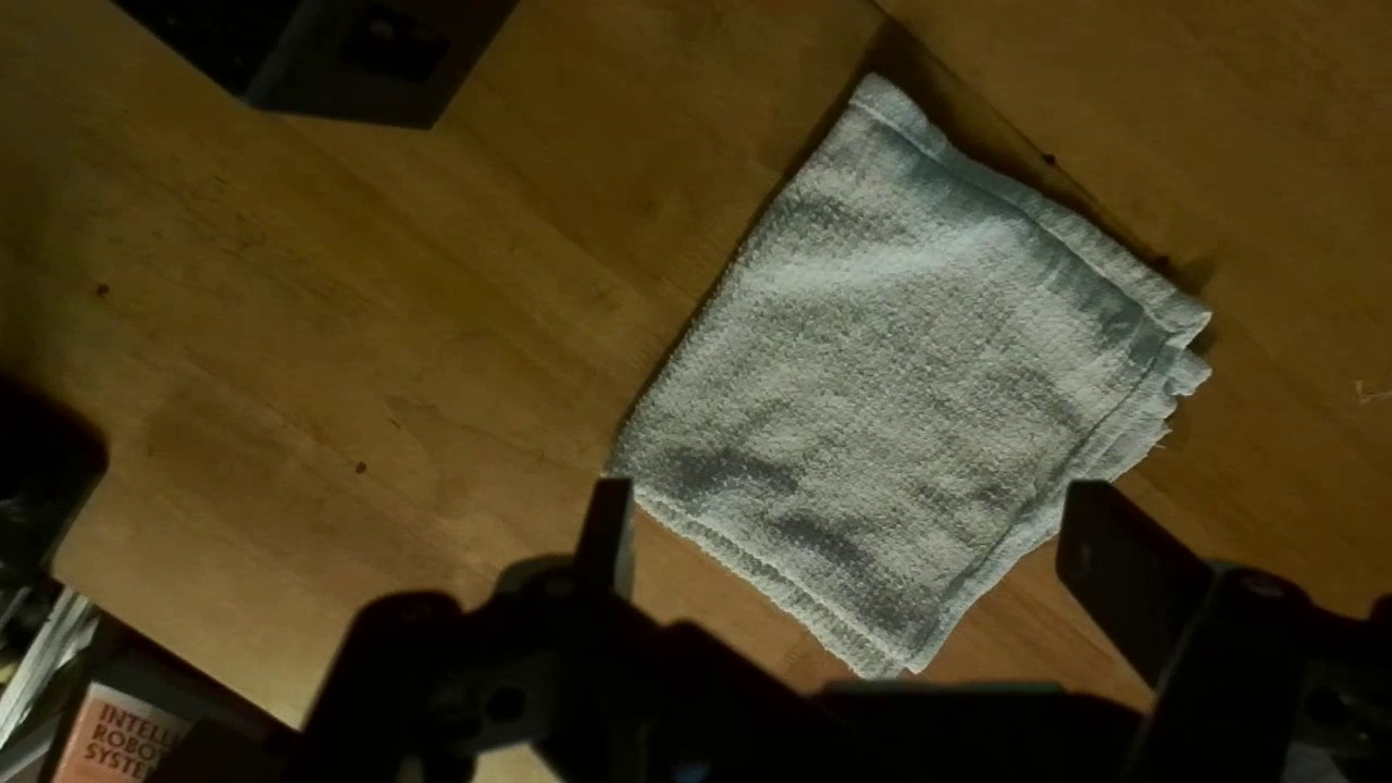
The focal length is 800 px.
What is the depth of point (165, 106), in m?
0.342
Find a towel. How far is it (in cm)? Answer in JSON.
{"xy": [903, 359], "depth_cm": 34.9}
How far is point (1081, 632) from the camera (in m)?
0.396
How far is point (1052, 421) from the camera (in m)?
0.348
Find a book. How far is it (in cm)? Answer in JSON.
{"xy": [121, 734], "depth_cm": 79.0}
